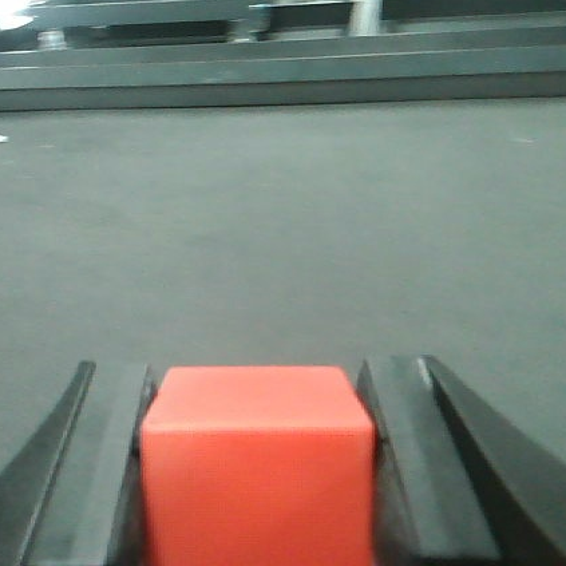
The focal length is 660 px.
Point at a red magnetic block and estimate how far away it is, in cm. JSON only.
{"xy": [258, 452], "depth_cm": 9.6}
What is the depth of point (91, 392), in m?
0.103
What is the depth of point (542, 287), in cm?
58.7
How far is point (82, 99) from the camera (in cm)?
114.4
